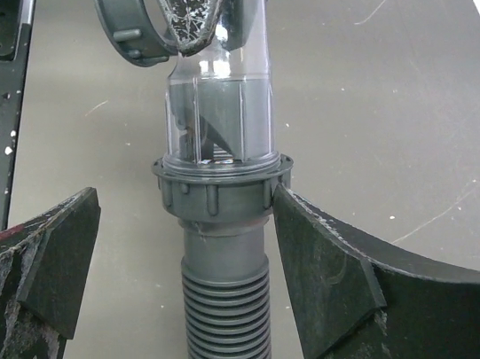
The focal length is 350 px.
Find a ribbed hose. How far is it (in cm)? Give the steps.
Pixel: (228, 323)
Edge pixels: (185, 310), (268, 307)
Size in the image = √((268 − 185)² + (310 − 307)²) = 83 px
Physical size ≈ 4.1 cm
Depth = focal length × physical size ÷ size in the image = 350 × 4.1 ÷ 83 = 17.3 cm
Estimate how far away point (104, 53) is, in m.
0.38
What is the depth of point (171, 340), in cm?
29.4
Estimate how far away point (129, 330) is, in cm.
28.9
